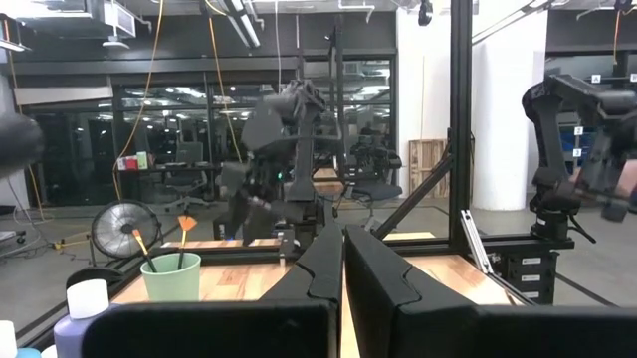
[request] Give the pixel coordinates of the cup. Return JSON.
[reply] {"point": [171, 276]}
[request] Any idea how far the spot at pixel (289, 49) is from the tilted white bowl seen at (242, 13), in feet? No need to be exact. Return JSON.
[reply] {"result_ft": null}
